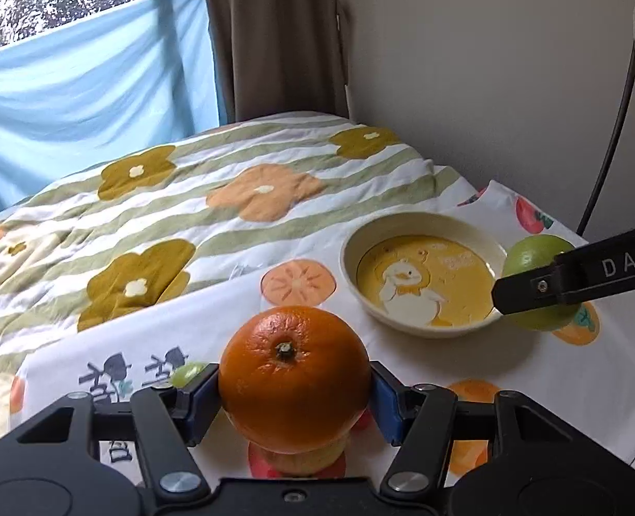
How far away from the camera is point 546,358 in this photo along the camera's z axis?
33.5 centimetres

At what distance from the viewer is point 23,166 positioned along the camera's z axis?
1.213 m

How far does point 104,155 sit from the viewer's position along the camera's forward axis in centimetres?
139.4

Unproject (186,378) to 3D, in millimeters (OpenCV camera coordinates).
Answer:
(-101, 94, 278)

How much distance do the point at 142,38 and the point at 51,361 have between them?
1.396 meters

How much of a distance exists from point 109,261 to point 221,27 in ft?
3.418

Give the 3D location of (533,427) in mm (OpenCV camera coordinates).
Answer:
(58, 43, 83)

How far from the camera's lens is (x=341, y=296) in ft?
1.371

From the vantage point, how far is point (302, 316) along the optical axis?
0.133 metres

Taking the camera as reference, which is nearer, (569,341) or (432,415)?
(432,415)

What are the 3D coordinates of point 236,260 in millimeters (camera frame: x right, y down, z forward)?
(-160, 5, 752)

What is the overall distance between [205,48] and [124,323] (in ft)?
4.582

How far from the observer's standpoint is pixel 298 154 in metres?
1.132

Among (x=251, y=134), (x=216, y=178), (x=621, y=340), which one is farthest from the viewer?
(x=251, y=134)

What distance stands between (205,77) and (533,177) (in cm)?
130.4

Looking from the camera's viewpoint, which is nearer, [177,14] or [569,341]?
[569,341]

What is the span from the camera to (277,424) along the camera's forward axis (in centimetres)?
11.6

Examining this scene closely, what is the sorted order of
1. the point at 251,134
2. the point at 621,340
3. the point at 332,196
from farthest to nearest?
the point at 251,134 > the point at 332,196 > the point at 621,340

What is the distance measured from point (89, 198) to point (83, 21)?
0.761 m

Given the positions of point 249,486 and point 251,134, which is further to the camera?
point 251,134

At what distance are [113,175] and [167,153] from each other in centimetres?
19.3

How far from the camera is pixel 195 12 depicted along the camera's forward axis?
1.285 m

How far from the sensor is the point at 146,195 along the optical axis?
3.287ft
